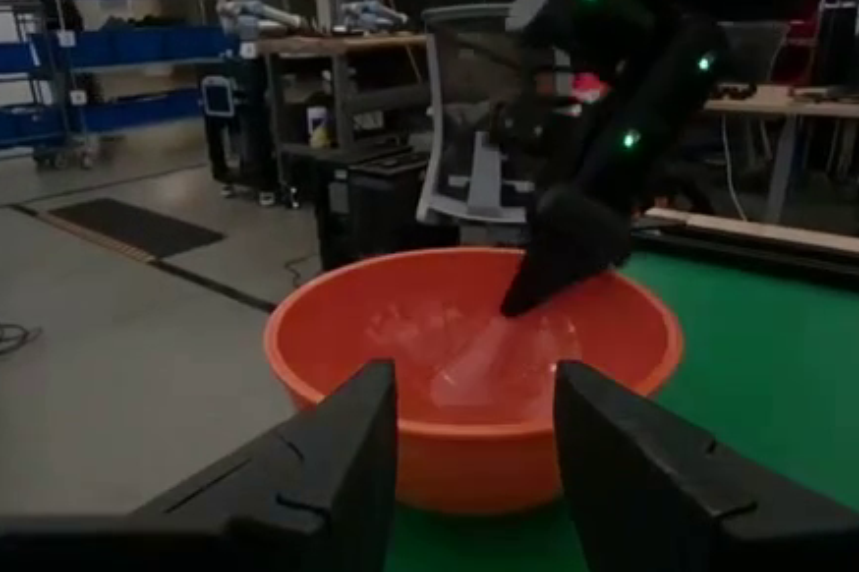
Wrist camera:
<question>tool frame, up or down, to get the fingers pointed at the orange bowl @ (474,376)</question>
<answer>Down</answer>
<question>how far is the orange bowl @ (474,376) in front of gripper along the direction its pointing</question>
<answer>About 27.4 cm</answer>
